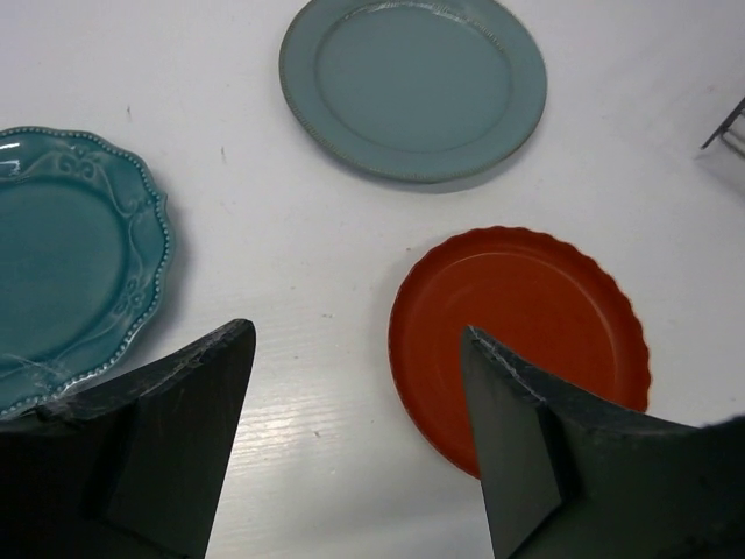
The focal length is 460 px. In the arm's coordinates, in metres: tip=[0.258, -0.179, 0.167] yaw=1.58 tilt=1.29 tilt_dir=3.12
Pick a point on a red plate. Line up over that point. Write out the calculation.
Red plate: pixel (518, 284)
Where the gripper would land: (338, 404)
Gap right in the image ~ 0.124 m
Gap up in the image ~ 0.085 m
Image right, in the arm's axes = (cos(yaw), sin(yaw)) = (cos(1.58), sin(1.58)) = (-0.009, 1.000)
Image up, in the arm's axes = (-sin(yaw), cos(yaw)) = (-1.000, -0.009)
Move = gap right * image right + gap up * image up = 0.124 * (-0.009, 1.000) + 0.085 * (-1.000, -0.009) = (-0.086, 0.123) m
Goal = tip + move = (0.258, -0.179) + (-0.086, 0.123) = (0.172, -0.056) m
Distance to move = sqrt((-0.086)**2 + 0.123**2) = 0.150 m
Lined up to begin with (within 0.02 m)? 0.150 >= 0.02, so no
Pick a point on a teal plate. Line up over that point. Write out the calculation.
Teal plate: pixel (86, 243)
Where the gripper would land: (338, 404)
Gap right in the image ~ -0.176 m
Gap up in the image ~ 0.101 m
Image right, in the arm's axes = (cos(yaw), sin(yaw)) = (cos(1.58), sin(1.58)) = (-0.009, 1.000)
Image up, in the arm's axes = (-sin(yaw), cos(yaw)) = (-1.000, -0.009)
Move = gap right * image right + gap up * image up = -0.176 * (-0.009, 1.000) + 0.101 * (-1.000, -0.009) = (-0.099, -0.177) m
Goal = tip + move = (0.258, -0.179) + (-0.099, -0.177) = (0.159, -0.356) m
Distance to move = sqrt((-0.099)**2 + (-0.177)**2) = 0.203 m
Lined up to begin with (within 0.02 m)? 0.203 >= 0.02, so no
